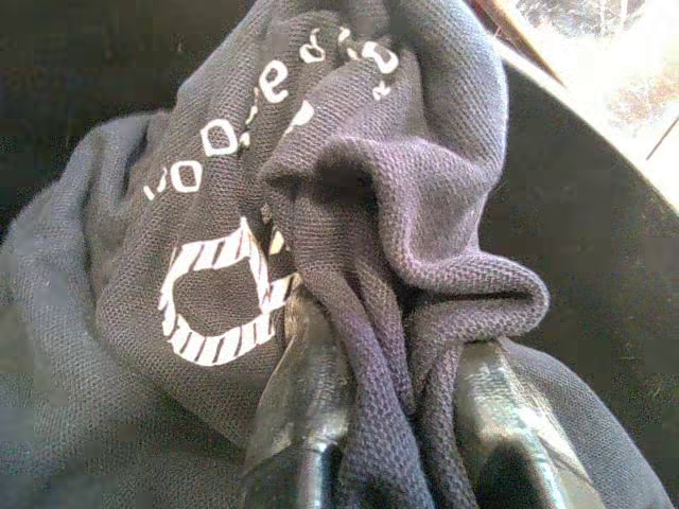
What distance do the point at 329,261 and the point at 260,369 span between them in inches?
1.38

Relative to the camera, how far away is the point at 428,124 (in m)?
0.078

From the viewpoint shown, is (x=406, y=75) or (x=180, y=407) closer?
(x=406, y=75)

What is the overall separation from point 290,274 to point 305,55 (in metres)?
0.047

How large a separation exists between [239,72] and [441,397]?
83 mm

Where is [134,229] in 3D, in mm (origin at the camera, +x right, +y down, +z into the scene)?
(-54, -7, 110)

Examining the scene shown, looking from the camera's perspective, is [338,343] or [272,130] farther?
[272,130]

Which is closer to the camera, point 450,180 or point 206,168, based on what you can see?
point 450,180

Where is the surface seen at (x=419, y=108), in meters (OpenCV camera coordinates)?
(0.014, -0.027, 0.079)

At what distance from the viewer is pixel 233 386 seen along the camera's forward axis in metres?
0.096

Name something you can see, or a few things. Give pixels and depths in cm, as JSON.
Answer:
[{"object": "dark shirt", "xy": [319, 212], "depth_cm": 7.5}]

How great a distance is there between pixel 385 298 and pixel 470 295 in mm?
13

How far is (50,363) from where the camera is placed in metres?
0.105

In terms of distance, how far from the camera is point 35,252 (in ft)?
0.399

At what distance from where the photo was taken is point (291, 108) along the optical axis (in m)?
0.094

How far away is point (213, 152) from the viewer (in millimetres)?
101

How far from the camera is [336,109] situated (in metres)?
0.077

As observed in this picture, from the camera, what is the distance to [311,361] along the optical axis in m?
0.065
